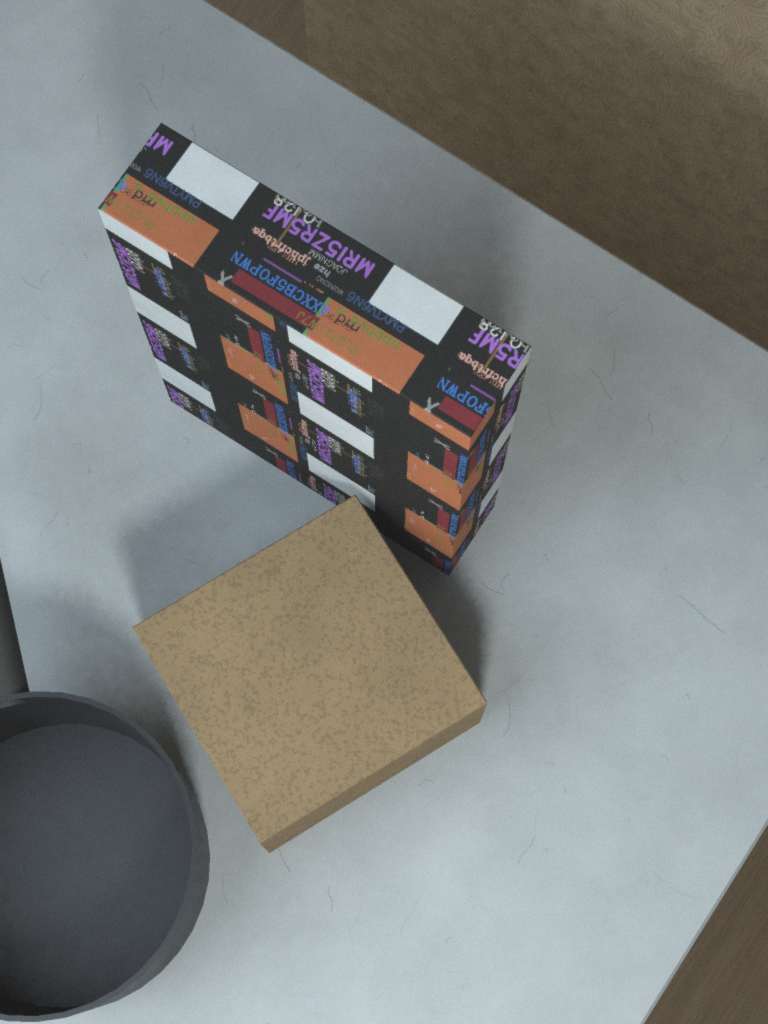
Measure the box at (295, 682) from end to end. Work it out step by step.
Physical size ≈ 14.2 cm
Edge pixels: (199, 740), (425, 605)
Apparent size = √((425 - 199)² + (740 - 605)²) = 263 px
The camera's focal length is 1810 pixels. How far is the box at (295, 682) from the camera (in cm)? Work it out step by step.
Distance from the camera = focal length × physical size / apparent size = 1810 × 14.2 / 263 = 97.7 cm
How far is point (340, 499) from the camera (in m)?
1.063
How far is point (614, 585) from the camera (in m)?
1.072
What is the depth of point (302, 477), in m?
1.071
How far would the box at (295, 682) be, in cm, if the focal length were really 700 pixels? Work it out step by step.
Distance from the camera = focal length × physical size / apparent size = 700 × 14.2 / 263 = 37.8 cm
